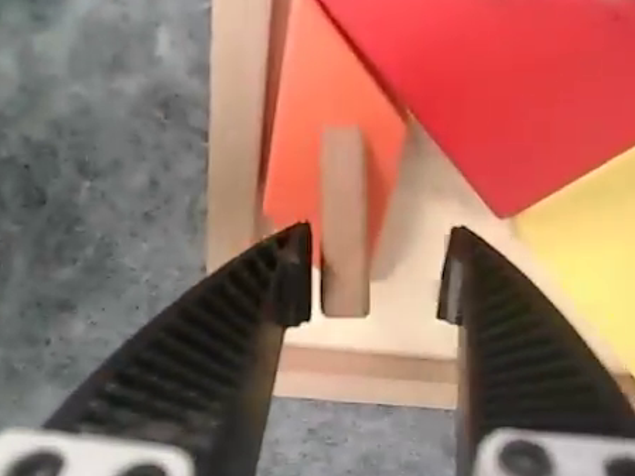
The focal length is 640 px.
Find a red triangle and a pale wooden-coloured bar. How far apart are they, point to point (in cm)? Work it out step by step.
Red triangle: at (536, 86), depth: about 11.7 cm
Pale wooden-coloured bar: at (344, 222), depth: about 12.4 cm
Difference across the image: about 4.4 cm
Depth difference = 12.4 - 11.7 = 0.7 cm
Total distance = sqrt(difference across the image^2 + depth difference^2) = sqrt(4.4^2 + 0.7^2) = 4.5 cm
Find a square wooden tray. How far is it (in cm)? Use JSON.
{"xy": [242, 60], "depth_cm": 11.8}
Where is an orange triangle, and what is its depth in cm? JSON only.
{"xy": [325, 110], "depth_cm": 12.1}
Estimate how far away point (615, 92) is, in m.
0.118
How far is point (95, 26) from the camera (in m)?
0.122
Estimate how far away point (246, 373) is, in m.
0.088
